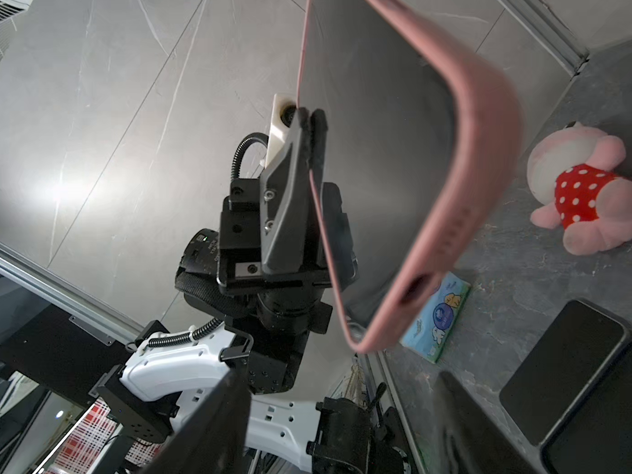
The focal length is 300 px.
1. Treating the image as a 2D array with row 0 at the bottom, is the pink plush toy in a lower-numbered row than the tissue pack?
no
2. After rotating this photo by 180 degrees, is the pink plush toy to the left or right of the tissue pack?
left
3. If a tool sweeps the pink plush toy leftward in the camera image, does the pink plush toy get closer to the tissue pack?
yes
